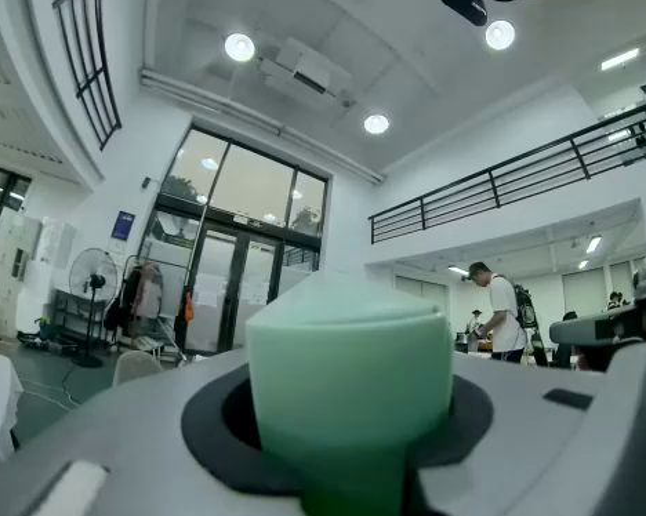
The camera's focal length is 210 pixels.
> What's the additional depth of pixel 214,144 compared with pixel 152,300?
about 111 centimetres
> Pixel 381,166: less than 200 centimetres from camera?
no
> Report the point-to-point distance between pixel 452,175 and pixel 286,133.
about 345 centimetres
